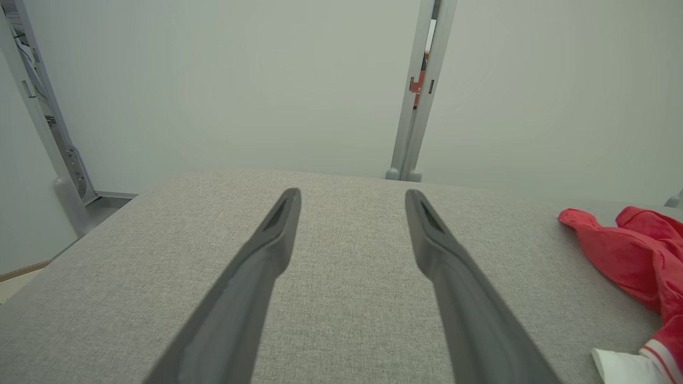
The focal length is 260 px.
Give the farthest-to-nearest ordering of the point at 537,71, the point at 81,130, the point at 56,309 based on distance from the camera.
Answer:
the point at 81,130, the point at 537,71, the point at 56,309

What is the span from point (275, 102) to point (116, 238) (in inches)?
19.61

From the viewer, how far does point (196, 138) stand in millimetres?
735

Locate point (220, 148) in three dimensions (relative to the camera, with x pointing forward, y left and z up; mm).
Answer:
(750, 356, 105)

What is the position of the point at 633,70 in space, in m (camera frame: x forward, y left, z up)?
(0.638, -0.755, 0.297)

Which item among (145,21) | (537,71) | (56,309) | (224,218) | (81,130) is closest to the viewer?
(56,309)

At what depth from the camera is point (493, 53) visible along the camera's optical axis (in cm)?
62.9

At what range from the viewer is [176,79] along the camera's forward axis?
2.159ft

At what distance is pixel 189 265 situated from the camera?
9.77 inches

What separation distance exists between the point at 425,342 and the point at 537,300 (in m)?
0.125

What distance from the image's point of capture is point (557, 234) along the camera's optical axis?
33.3cm

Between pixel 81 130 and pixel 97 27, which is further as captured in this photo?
pixel 81 130

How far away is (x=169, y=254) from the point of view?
26.0 centimetres

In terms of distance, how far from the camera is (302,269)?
252 millimetres

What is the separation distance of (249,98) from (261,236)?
687mm

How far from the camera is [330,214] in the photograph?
12.99 inches

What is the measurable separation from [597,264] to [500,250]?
10.1 centimetres

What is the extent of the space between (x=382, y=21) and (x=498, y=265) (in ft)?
1.879

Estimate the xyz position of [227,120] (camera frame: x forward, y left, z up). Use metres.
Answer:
(0.712, 0.317, 0.175)

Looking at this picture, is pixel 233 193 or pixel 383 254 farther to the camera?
pixel 233 193

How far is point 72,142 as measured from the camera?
74.0cm

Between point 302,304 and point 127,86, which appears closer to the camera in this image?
point 302,304

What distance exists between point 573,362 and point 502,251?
0.119 metres
